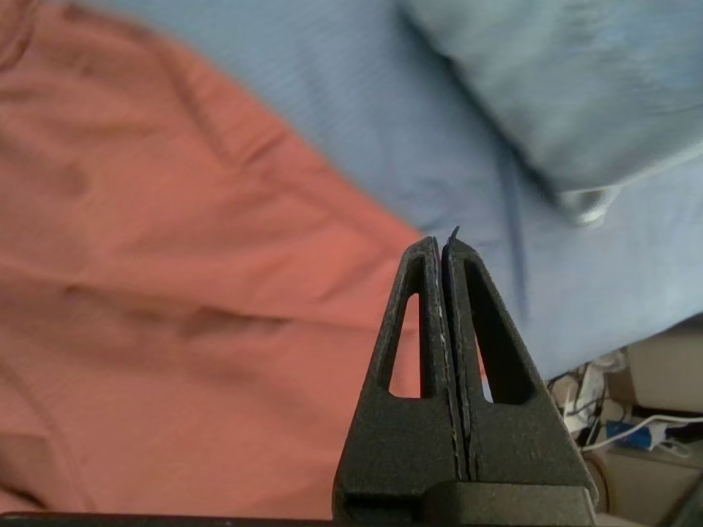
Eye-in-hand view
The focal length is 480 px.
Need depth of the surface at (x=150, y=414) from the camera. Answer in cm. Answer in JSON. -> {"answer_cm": 27.0}
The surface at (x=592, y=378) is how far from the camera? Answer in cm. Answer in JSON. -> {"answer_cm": 149.0}
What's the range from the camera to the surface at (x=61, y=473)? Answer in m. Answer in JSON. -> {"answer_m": 0.236}
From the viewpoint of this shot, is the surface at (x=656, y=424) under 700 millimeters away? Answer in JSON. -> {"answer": false}
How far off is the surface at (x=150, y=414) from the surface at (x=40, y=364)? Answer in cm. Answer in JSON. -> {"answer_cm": 5.8}
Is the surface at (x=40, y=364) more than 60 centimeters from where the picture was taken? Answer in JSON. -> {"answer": false}
